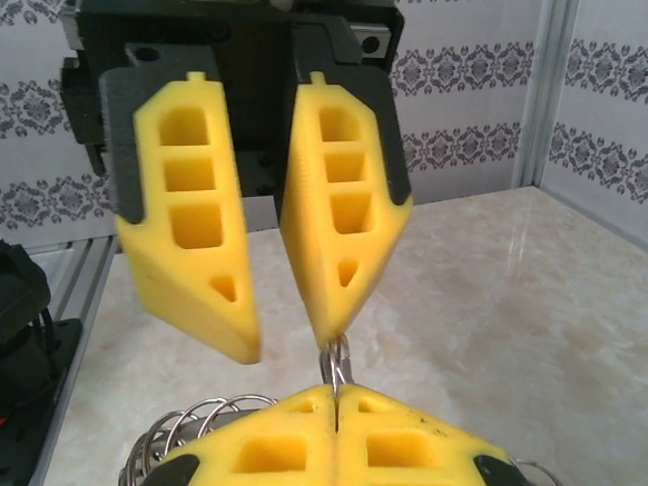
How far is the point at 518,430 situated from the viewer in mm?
356

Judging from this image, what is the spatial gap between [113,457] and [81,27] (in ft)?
1.173

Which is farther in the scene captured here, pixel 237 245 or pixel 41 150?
pixel 41 150

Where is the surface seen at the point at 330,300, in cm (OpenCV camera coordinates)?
(0.1, 1.3, 9.6)

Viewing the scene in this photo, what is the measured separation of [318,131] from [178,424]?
0.328 m

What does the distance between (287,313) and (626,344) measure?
357 millimetres

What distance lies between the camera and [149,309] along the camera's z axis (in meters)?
0.104

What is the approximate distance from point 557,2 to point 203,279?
31.56 inches

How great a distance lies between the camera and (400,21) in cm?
13.9

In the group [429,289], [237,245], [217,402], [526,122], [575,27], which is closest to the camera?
[237,245]

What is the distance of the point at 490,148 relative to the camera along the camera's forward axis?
792 millimetres

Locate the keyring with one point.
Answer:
(192, 415)

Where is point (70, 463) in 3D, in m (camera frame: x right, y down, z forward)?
(-0.205, 0.178, 0.357)

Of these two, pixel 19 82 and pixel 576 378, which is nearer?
pixel 576 378

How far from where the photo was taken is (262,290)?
1.794 ft

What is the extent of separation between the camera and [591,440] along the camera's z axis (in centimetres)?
34.3

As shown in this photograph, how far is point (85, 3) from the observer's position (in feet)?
0.350

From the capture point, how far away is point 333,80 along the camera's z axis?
0.114 meters
